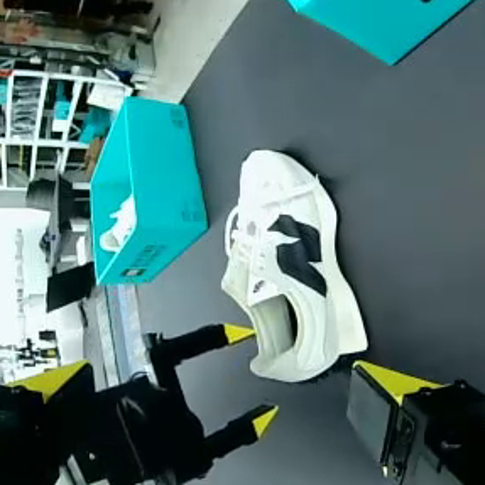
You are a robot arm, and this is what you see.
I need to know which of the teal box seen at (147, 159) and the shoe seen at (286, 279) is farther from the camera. teal box
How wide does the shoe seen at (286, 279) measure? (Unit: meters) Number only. 0.130
